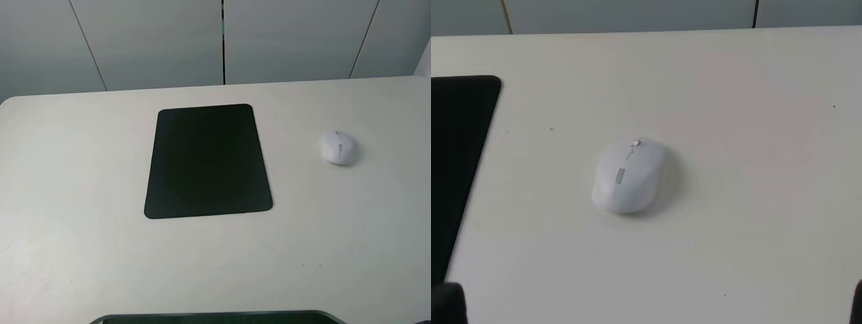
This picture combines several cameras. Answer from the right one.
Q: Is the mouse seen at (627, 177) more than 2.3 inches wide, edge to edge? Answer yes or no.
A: yes
